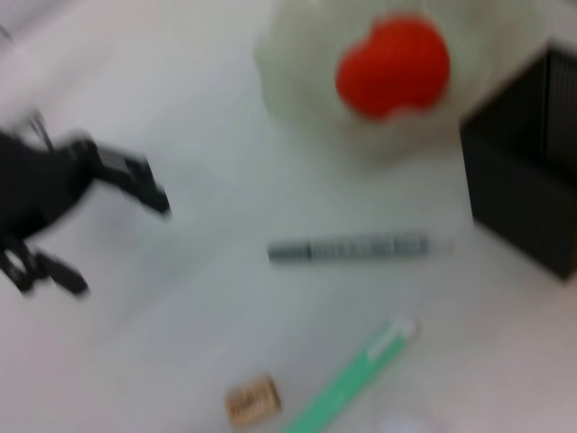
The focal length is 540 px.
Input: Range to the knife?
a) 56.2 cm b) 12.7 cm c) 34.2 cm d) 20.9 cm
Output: c)
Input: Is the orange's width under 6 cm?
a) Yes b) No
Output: b)
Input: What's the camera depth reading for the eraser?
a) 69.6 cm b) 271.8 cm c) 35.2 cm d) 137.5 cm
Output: c)
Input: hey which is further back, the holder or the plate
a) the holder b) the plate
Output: b)
